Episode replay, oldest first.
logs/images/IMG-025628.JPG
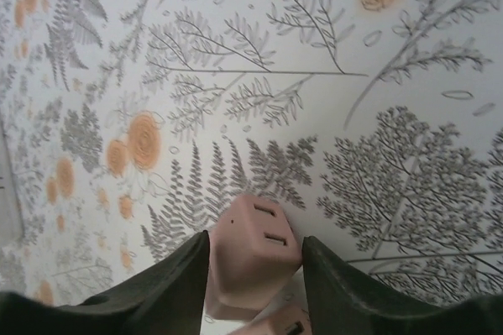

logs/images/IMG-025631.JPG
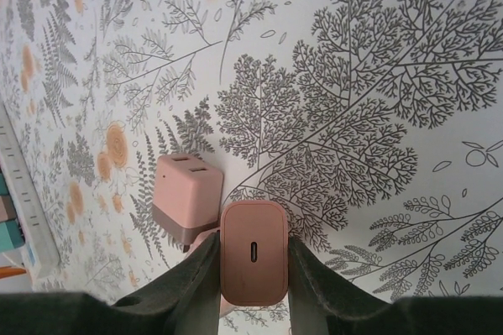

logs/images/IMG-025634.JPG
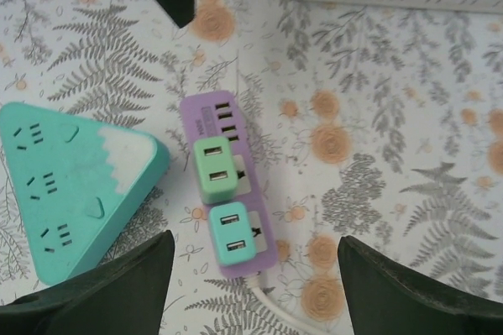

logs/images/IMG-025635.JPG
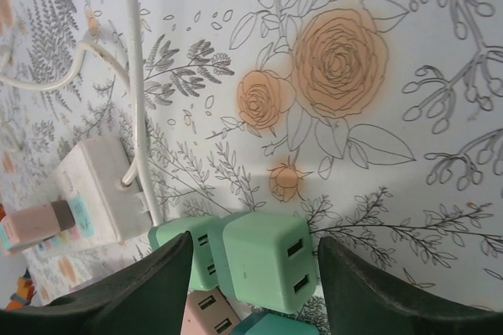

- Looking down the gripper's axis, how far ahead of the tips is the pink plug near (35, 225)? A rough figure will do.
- 77 millimeters.
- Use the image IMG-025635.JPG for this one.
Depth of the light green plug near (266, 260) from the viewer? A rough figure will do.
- 142 millimeters.
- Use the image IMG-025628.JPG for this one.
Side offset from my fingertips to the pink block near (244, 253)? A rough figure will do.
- Left 4 millimeters.
